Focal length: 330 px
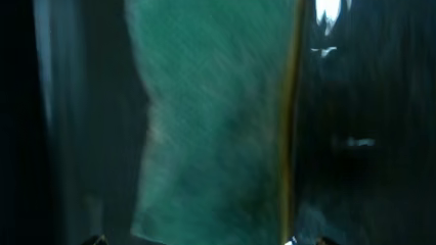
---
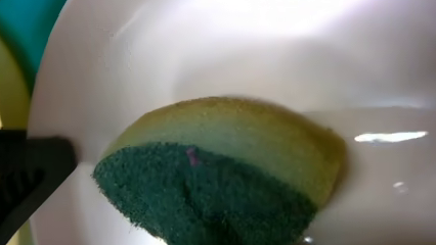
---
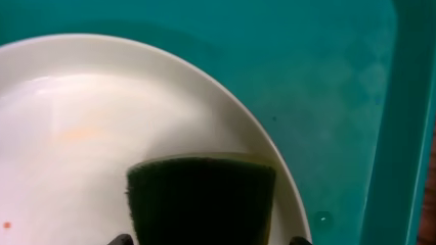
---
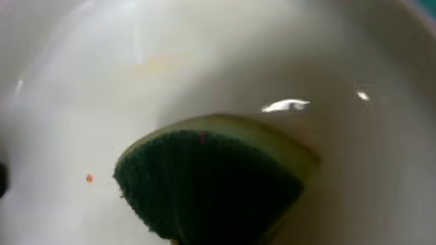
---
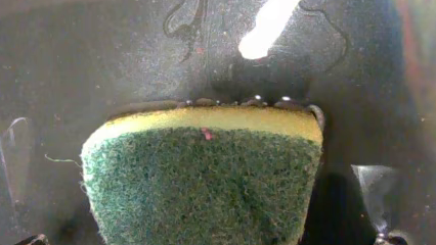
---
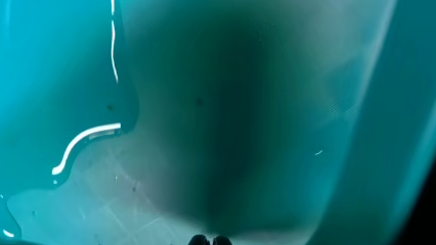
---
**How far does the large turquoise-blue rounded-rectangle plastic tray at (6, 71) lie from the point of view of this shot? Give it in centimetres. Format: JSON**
{"result_cm": 9}

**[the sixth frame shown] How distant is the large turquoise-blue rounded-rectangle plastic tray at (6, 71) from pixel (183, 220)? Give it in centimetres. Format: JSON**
{"result_cm": 7}

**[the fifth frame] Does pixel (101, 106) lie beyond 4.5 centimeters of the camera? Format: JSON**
{"result": true}

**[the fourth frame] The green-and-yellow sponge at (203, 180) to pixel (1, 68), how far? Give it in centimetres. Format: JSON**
{"result_cm": 9}

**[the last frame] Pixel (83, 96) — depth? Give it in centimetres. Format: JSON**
{"result_cm": 9}

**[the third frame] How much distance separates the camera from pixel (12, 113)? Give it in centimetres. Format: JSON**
{"result_cm": 15}

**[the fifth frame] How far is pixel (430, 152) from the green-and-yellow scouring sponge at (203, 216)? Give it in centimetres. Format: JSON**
{"result_cm": 6}

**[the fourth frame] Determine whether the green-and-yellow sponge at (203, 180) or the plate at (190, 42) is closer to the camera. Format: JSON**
{"result": "green-and-yellow sponge"}

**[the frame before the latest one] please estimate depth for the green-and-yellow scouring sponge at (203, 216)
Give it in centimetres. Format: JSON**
{"result_cm": 8}

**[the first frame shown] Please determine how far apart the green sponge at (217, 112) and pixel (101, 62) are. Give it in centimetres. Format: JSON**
{"result_cm": 7}

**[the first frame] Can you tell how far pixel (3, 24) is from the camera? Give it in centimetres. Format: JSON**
{"result_cm": 13}

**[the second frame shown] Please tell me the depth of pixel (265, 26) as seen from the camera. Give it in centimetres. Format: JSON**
{"result_cm": 8}

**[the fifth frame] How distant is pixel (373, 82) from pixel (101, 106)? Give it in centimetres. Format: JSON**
{"result_cm": 8}

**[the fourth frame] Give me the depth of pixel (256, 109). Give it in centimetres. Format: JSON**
{"result_cm": 10}

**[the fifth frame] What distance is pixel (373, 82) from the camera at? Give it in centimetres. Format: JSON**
{"result_cm": 9}

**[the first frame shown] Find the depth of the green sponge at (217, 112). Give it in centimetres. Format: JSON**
{"result_cm": 11}

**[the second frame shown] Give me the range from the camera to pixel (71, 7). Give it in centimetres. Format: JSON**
{"result_cm": 10}

